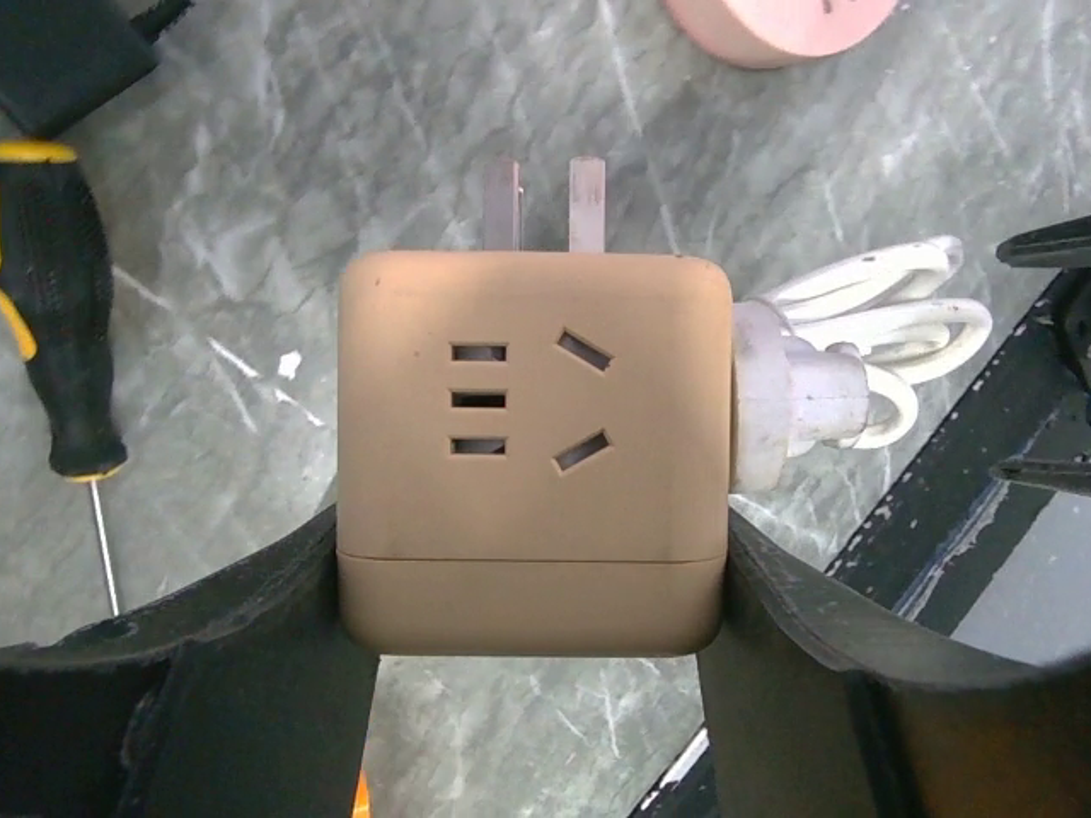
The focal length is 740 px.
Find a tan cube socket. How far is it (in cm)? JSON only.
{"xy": [534, 450], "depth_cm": 10.0}
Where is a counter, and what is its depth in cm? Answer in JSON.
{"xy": [282, 171], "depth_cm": 20.9}
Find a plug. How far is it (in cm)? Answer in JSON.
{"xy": [791, 397], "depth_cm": 11.2}
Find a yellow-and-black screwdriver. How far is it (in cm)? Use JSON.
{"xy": [50, 307], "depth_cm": 17.3}
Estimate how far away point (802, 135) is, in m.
0.29
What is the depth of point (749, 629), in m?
0.10
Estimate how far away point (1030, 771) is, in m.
0.04
